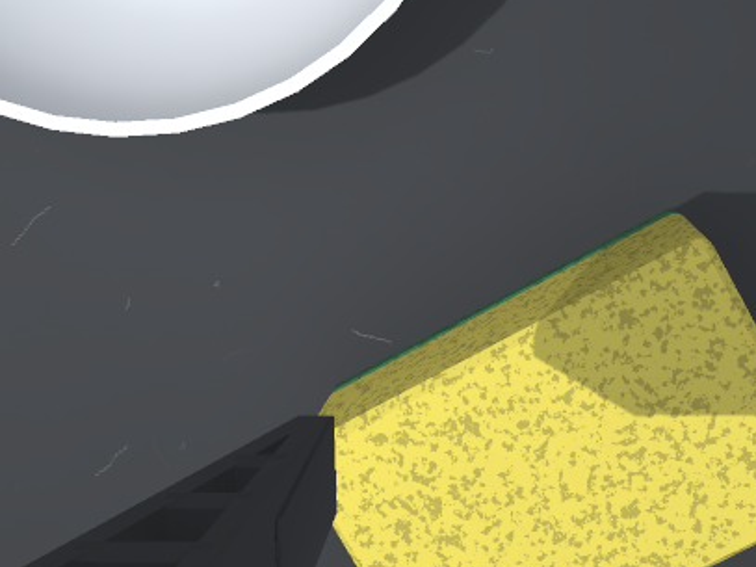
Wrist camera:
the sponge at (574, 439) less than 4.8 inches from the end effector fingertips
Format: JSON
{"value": true}

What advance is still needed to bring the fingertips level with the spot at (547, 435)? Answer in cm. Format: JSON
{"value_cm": 6.3}

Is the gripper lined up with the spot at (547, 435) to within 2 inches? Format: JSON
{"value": true}

